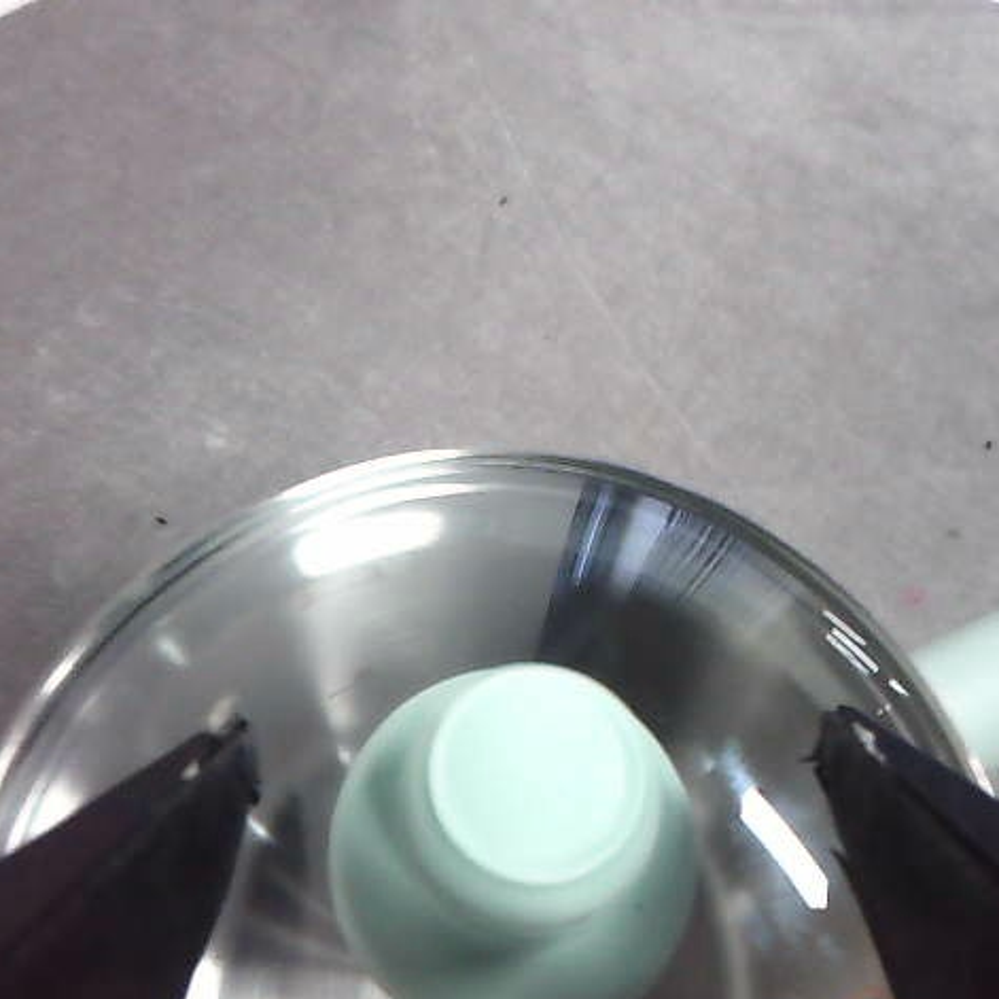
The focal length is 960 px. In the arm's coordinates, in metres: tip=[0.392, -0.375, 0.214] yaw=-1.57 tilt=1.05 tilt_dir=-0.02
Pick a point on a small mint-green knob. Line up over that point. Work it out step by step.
Small mint-green knob: at (522, 830)
Spot straight below the gripper: (547, 741)
Gap right in the picture ~ -0.003 m
Gap up in the picture ~ -0.014 m
Picture right, in the arm's axes = (cos(yaw), sin(yaw)) = (cos(-1.57), sin(-1.57)) = (0.001, -1.000)
Picture up, in the arm's axes = (-sin(yaw), cos(yaw)) = (1.000, 0.001)
Move = gap right * picture right + gap up * picture up = -0.003 * (0.001, -1.000) + (-0.014) * (1.000, 0.001) = (-0.014, 0.003) m
New position = tip + move = (0.392, -0.375) + (-0.014, 0.003) = (0.378, -0.372) m
Length of the move = sqrt((-0.014)**2 + 0.003**2) = 0.014 m
Lined up before the move (within 0.02 m)? 0.014 < 0.02, so yes
